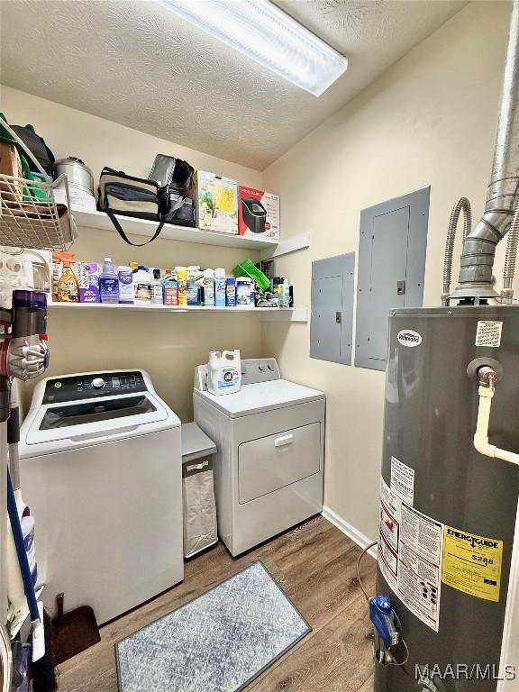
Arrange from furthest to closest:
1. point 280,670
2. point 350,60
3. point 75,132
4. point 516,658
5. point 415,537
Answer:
point 75,132 → point 350,60 → point 280,670 → point 415,537 → point 516,658

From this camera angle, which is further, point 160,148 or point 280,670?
point 160,148

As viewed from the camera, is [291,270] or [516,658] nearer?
[516,658]

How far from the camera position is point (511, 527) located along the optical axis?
0.64 m

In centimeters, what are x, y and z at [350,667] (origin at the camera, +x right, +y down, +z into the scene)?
(37, 131, 113)

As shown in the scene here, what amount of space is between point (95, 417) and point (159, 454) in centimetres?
52

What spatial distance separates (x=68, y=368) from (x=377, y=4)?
2.39 metres

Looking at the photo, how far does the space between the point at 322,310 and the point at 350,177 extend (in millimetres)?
820

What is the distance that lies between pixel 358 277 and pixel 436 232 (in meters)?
0.45

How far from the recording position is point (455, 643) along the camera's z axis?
2.39 ft

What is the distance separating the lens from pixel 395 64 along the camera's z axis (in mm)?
1388

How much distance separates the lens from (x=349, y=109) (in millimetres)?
1635

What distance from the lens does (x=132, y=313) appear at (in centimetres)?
195

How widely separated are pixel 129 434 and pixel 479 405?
1.29 metres

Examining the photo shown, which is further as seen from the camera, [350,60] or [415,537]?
[350,60]

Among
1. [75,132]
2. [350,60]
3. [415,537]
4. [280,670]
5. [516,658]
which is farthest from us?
[75,132]

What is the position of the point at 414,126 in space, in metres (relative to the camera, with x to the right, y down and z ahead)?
(0.75, -1.06, 1.34)

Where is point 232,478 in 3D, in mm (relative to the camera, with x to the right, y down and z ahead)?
(-156, 754, 1569)

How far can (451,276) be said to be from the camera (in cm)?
125

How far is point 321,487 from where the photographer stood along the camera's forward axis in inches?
77.1

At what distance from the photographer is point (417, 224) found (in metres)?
1.35

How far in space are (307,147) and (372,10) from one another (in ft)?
2.65

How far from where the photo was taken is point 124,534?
129 centimetres
